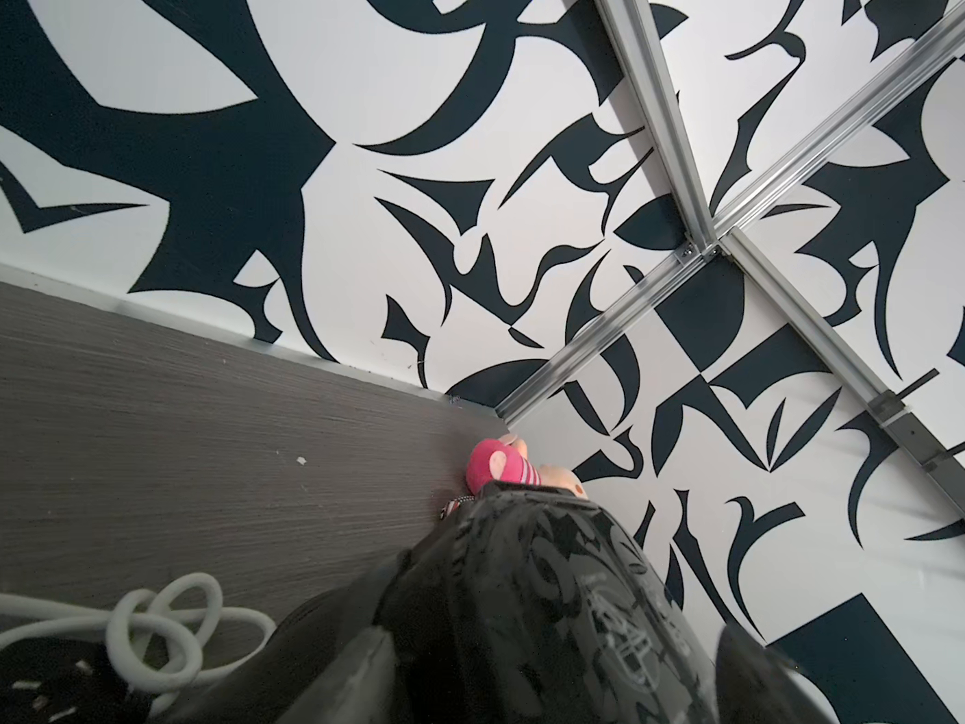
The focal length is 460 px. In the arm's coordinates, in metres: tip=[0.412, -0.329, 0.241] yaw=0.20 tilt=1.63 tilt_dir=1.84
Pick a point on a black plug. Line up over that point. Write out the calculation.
Black plug: at (44, 700)
Where the gripper would land: below the picture
Gap right in the picture: about -0.062 m
Gap up in the picture: about 0.054 m
Picture right, in the arm's axes = (cos(yaw), sin(yaw)) = (cos(0.20), sin(0.20)) = (0.980, 0.199)
Picture up, in the arm's axes = (-sin(yaw), cos(yaw)) = (-0.199, 0.980)
Move = gap right * picture right + gap up * picture up = -0.062 * (0.980, 0.199) + 0.054 * (-0.199, 0.980) = (-0.072, 0.041) m
Target = tip + move = (0.412, -0.329) + (-0.072, 0.041) = (0.340, -0.288) m
Distance to move = sqrt((-0.072)^2 + 0.041^2) = 0.083 m
Lined up already (within 0.02 m)? 0.083 >= 0.02, so no
